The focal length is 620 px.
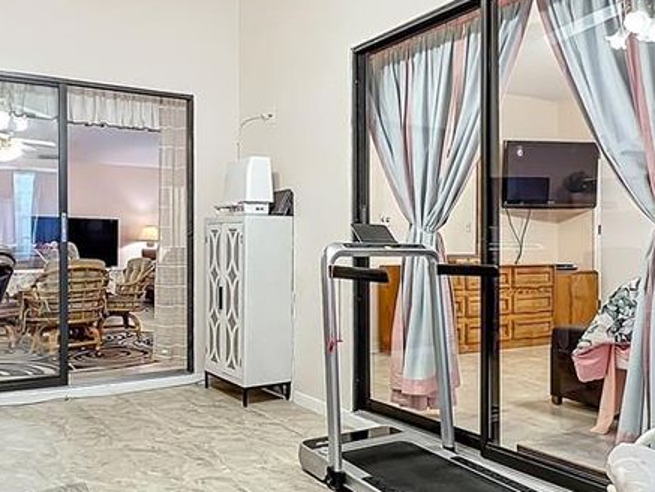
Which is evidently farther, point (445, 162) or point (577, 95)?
point (445, 162)

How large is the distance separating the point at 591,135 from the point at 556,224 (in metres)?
0.42

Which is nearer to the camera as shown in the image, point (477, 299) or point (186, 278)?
point (477, 299)

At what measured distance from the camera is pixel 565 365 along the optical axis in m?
3.05

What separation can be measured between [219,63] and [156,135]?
0.75m

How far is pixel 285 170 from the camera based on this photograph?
4.37 meters

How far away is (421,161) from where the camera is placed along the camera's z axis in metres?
3.57

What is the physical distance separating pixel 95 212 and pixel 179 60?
12.2 feet

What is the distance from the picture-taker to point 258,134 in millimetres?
4663

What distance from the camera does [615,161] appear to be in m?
2.70

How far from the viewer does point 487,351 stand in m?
3.16

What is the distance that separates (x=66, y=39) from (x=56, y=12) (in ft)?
0.61

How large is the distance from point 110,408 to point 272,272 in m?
1.39

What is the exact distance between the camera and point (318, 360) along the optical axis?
4.07 metres

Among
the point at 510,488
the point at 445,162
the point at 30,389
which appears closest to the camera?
the point at 510,488

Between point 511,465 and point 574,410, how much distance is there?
1.28 ft

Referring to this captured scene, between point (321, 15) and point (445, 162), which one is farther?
point (321, 15)

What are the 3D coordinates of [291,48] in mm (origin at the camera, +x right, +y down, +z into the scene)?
(-275, -1378, 4338)

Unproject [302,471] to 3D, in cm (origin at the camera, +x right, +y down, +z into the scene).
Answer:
(-14, 108, 299)

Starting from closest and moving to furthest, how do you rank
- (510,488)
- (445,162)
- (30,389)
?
(510,488) < (445,162) < (30,389)

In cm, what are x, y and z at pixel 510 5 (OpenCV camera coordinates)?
(85, -115, 307)

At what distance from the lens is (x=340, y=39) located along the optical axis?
3929 mm

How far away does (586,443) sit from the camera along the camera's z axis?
2.88m
